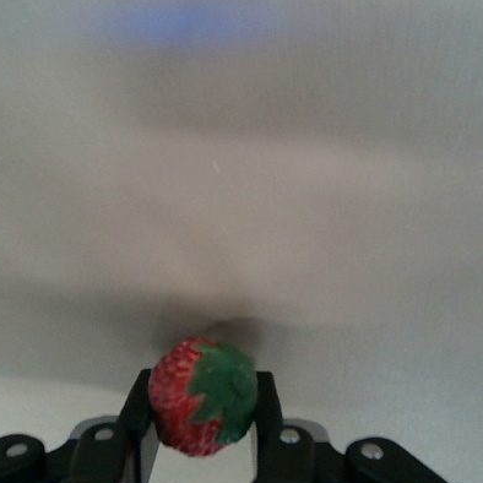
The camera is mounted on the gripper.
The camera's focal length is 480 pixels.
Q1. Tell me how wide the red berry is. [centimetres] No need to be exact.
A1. 3 cm

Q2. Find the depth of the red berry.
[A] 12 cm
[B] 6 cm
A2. A

